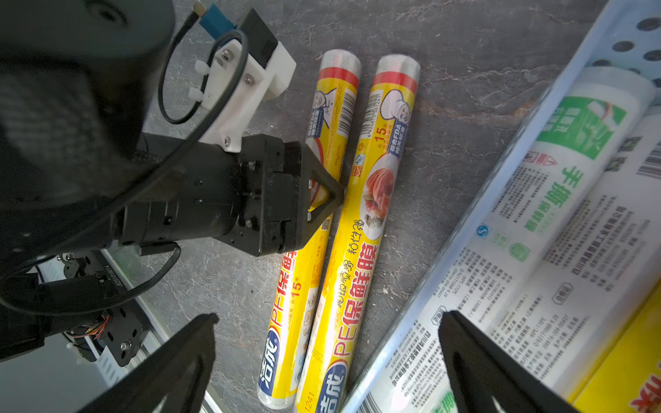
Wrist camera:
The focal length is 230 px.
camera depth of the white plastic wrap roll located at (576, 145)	143 millimetres
